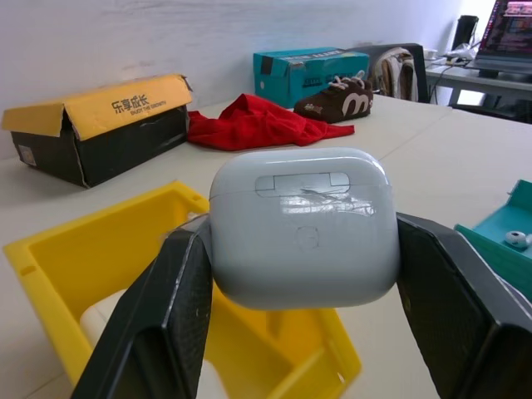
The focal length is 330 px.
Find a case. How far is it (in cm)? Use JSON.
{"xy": [307, 215], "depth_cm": 8.8}
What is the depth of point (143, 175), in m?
0.465
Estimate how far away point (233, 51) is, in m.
0.769
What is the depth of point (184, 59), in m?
0.687
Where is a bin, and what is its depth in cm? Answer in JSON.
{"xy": [279, 353], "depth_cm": 20.5}
